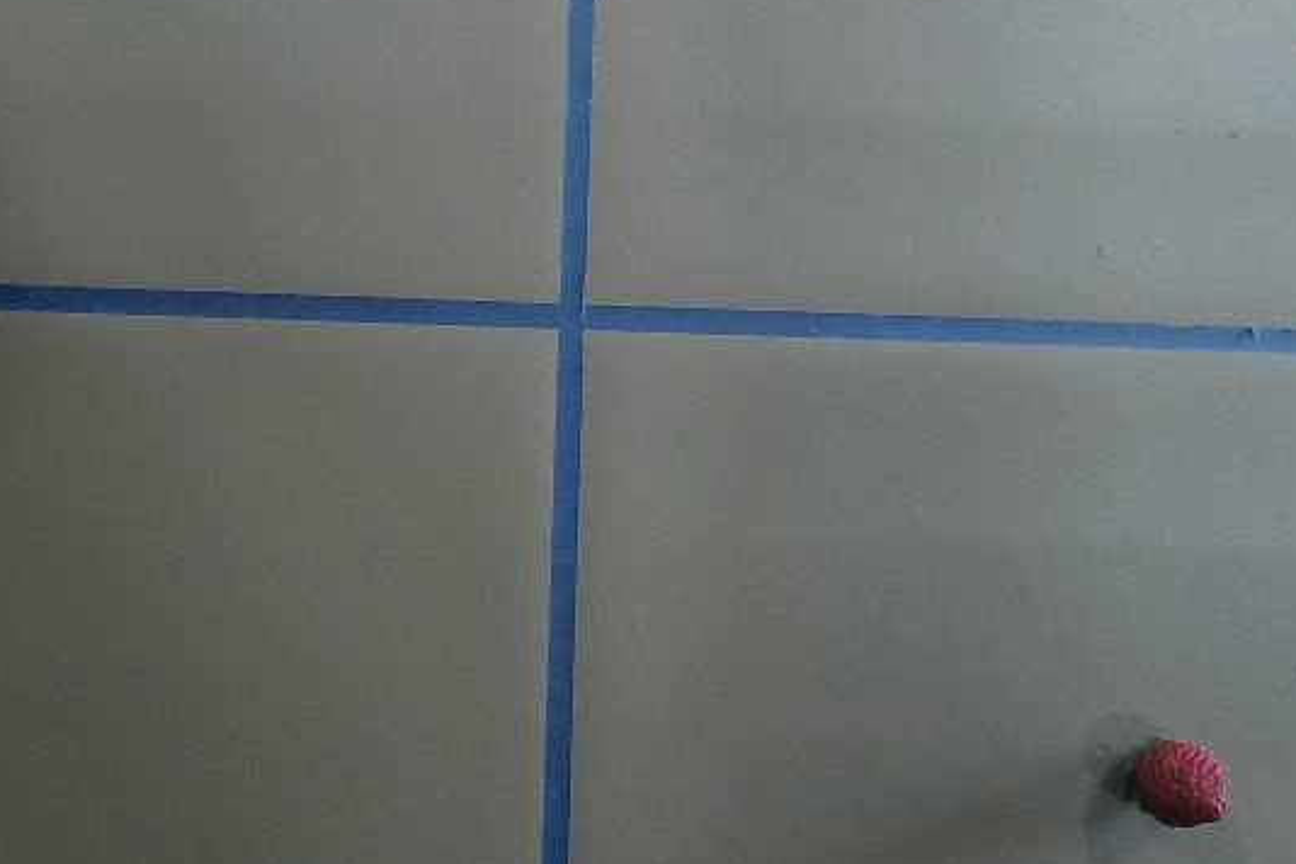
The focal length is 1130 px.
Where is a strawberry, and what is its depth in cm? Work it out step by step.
Position in the image: (1183, 787)
Endpoints: (1180, 741), (1180, 826)
Size in pixels = 826 − 741 = 85 px
Actual size ≈ 3.0 cm
Depth = focal length × actual size ÷ size in pixels = 1130 × 3.0 ÷ 85 = 39.9 cm
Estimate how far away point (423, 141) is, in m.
0.435
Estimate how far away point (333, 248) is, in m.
0.431
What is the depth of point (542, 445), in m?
0.429
